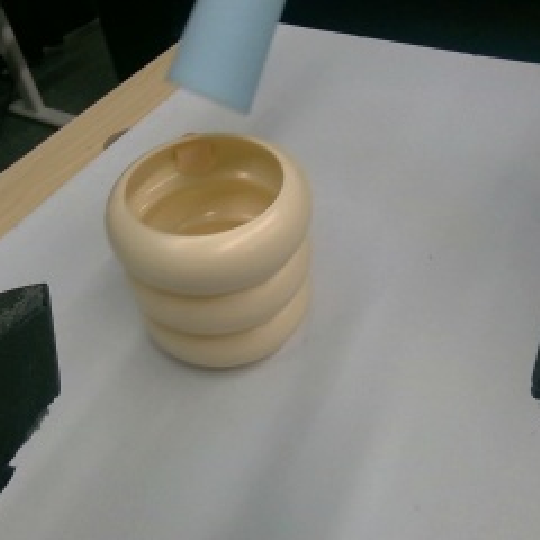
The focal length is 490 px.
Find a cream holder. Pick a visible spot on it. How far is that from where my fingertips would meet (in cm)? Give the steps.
Where the fingertips would meet: at (293, 302), depth ≈ 11.4 cm
Cream holder: at (210, 196), depth ≈ 29.0 cm
Ahead = object depth - fingertip depth = 29.0 - 11.4 = 17.6 cm
Right of the fingertips ≈ -3.4 cm
Down from the fingertips ≈ -5.1 cm
Total distance = √(ahead² + right² + down²) = √(17.6² + (-3.4)² + (-5.1)²) = 18.6 cm
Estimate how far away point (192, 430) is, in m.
0.26
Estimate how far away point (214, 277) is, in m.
0.22
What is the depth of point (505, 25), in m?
0.54
